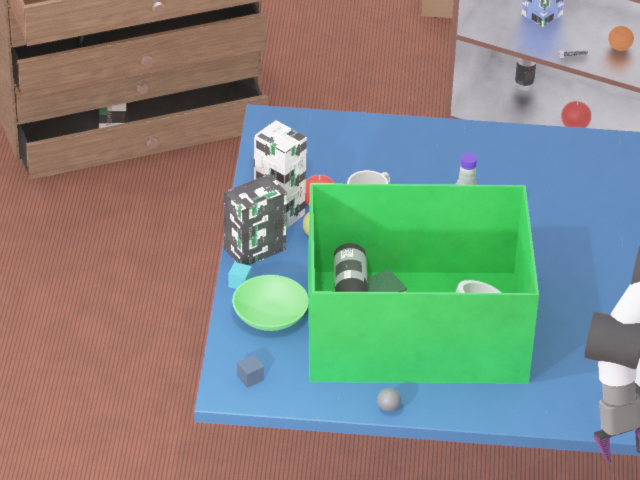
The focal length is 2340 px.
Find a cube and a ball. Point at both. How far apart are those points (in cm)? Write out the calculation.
Cube: pixel (238, 275), depth: about 441.9 cm
Ball: pixel (389, 399), depth: about 417.8 cm
Gap across the image: about 35.3 cm
Depth gap = 441.9 - 417.8 = 24.1 cm
Distance = sqrt(gap across the image^2 + depth gap^2) = sqrt(35.3^2 + 24.1^2) = 42.7 cm
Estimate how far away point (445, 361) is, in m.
4.229
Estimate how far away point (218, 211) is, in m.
5.658
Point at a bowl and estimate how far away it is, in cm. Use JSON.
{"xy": [270, 302], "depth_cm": 441.0}
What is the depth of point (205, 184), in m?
5.733
